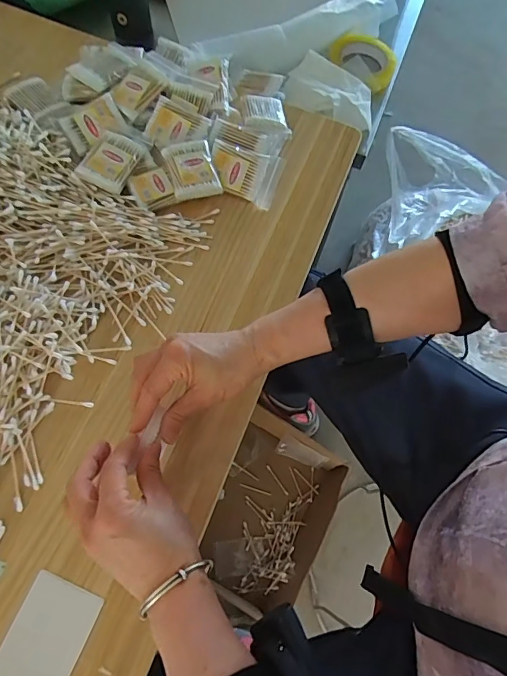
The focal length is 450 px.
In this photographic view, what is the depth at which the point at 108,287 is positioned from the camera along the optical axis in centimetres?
50.4

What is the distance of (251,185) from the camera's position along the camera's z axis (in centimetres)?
56.5

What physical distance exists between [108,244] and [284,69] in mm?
478

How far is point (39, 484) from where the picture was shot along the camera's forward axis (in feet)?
1.411

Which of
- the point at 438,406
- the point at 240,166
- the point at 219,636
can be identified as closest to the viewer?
the point at 219,636

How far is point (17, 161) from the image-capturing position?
1.717 ft

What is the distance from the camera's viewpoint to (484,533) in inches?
13.76

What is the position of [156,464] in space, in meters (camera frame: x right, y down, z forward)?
(-0.081, 0.106, 0.376)

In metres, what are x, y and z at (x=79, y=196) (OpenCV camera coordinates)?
(-0.210, -0.171, 0.541)

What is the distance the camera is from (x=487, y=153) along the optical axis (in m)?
1.311

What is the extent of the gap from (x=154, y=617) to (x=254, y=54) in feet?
2.594

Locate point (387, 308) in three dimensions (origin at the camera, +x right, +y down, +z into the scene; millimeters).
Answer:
(107, -23, 360)

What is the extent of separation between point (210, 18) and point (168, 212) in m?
0.527

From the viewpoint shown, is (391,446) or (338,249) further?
(338,249)

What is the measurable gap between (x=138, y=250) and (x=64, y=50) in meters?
0.423

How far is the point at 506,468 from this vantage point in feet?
1.272

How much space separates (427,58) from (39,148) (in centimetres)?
119.5

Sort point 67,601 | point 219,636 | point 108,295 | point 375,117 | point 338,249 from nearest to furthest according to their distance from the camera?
point 219,636
point 67,601
point 108,295
point 375,117
point 338,249

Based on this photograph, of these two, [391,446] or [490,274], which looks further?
[391,446]

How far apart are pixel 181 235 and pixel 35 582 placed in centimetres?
38.6

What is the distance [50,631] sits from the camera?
1.276 feet

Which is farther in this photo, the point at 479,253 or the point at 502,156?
the point at 502,156

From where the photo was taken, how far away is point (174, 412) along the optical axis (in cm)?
38.9
